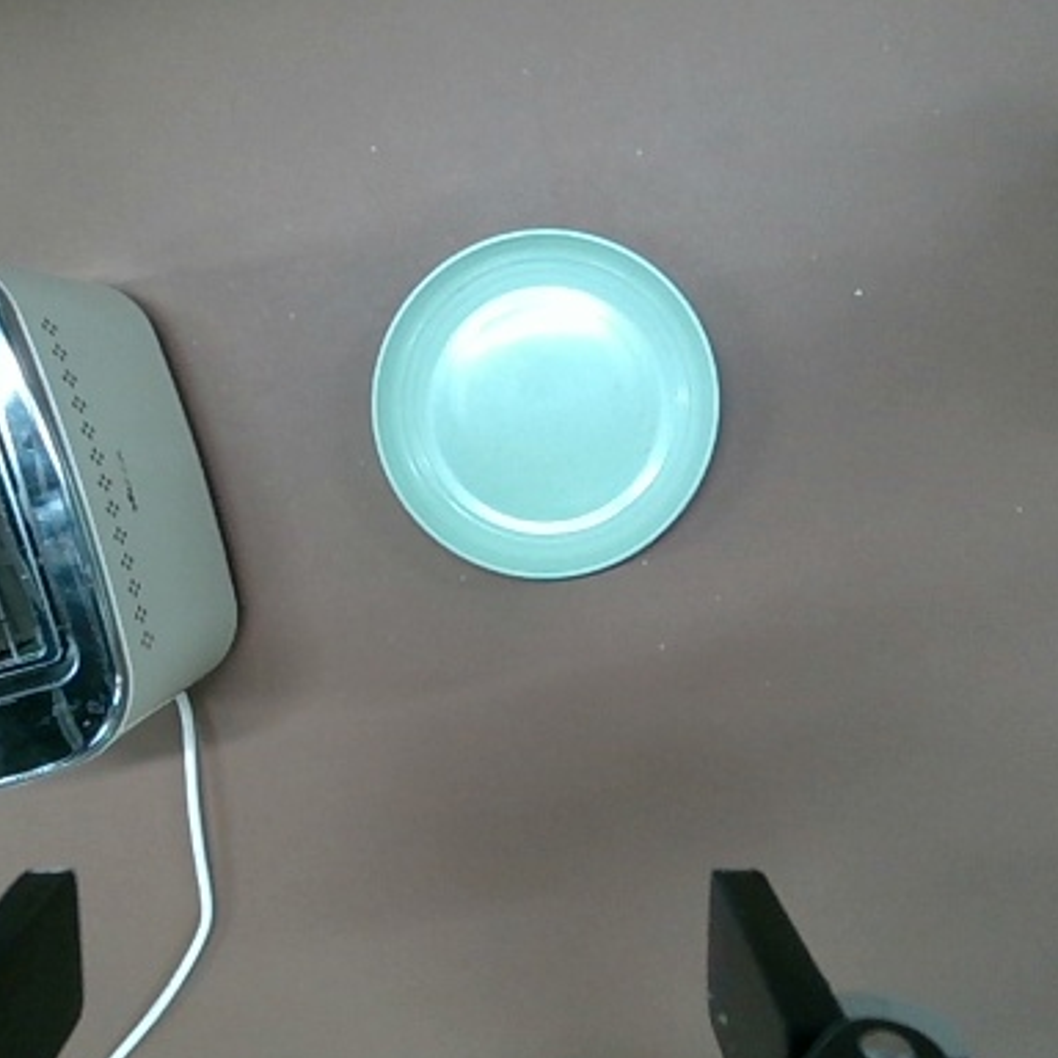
Any idea how wide the pale mint-green plate is in cm?
19.7
The toaster or the pale mint-green plate: which one is farther away from the camera?
pale mint-green plate
